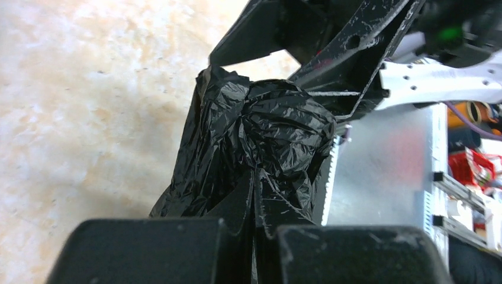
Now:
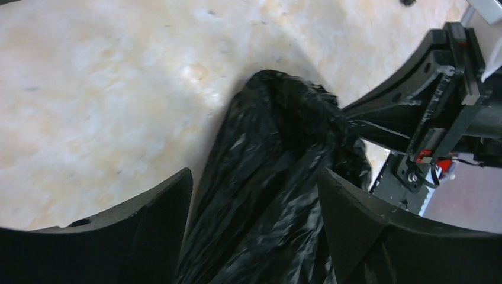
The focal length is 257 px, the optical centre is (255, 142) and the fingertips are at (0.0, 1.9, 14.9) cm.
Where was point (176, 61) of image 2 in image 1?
[81, 111]
